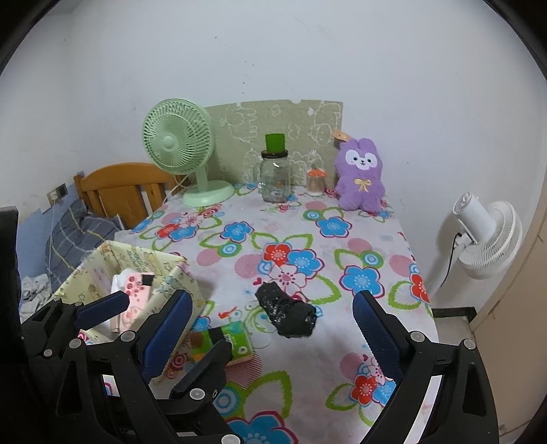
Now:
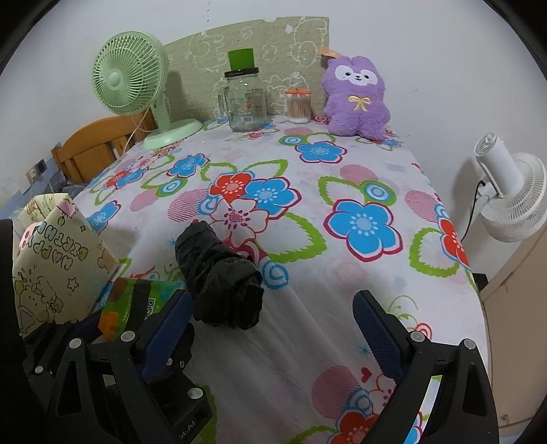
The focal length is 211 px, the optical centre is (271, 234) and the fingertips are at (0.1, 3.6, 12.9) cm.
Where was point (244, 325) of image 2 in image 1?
[308, 335]
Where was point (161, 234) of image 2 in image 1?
[235, 286]
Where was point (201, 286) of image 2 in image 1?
[280, 317]
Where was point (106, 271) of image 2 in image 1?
[199, 309]
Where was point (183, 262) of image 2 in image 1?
[266, 304]
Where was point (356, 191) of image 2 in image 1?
[358, 259]
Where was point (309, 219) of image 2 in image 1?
[330, 279]
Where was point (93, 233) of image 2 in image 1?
[196, 284]
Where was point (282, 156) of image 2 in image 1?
[308, 231]
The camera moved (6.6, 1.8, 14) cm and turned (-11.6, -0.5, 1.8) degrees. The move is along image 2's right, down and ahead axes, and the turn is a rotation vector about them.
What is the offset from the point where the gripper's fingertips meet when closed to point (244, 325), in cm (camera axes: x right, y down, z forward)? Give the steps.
Match in image 1: (308, 335)
Lens distortion: too large to triangulate
Depth by eye ≈ 11.7 cm
Right of the camera ≈ -1.6 cm
Down from the camera ≈ 5.5 cm
From the fingertips = (right, down, depth) - fingertips = (-1.6, 5.5, 11.7) - (0.1, 3.6, 12.9) = (-1.7, 1.9, -1.2) cm
Between the fingers? maybe
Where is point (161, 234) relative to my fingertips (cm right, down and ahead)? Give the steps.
Match in image 1: (235, 286)
Lens distortion: too large to triangulate
Depth by eye ≈ 21.0 cm
Right of the camera ≈ -12.2 cm
Down from the camera ≈ 0.0 cm
From the fingertips = (right, down, depth) - fingertips = (-12.2, 0.0, 21.0) - (0.1, 3.6, 12.9) = (-12.3, -3.6, 8.1) cm
Between the fingers? no
